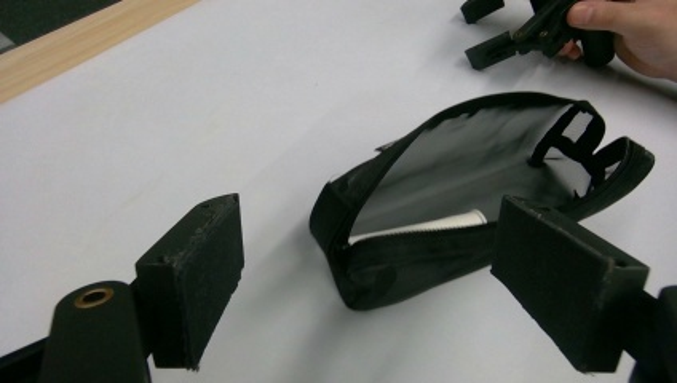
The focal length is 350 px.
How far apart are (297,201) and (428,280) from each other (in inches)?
4.44

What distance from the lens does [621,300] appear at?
0.067 meters

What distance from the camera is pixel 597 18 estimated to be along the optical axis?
281 millimetres

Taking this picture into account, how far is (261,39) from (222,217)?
1.033ft

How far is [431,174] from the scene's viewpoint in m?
0.252

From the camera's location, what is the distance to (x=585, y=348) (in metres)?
0.070

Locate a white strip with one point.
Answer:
(423, 224)

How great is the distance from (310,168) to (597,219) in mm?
220

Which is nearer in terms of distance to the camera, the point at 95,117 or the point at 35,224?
the point at 35,224

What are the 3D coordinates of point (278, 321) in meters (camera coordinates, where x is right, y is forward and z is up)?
(-0.035, 0.202, -0.076)

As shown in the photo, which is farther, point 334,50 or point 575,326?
point 334,50

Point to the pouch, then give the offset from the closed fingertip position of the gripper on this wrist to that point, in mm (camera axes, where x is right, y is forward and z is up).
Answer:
(447, 168), offset (70, 141, 25)

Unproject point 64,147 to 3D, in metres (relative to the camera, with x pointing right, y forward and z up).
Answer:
(-0.207, 0.260, 0.033)

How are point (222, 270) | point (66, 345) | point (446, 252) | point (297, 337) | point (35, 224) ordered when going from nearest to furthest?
point (66, 345), point (222, 270), point (446, 252), point (297, 337), point (35, 224)

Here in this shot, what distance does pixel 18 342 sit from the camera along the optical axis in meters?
0.188

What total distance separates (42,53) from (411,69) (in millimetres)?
347

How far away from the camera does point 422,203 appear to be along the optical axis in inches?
9.98

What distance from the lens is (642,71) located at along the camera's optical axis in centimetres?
33.8

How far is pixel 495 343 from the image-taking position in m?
0.204
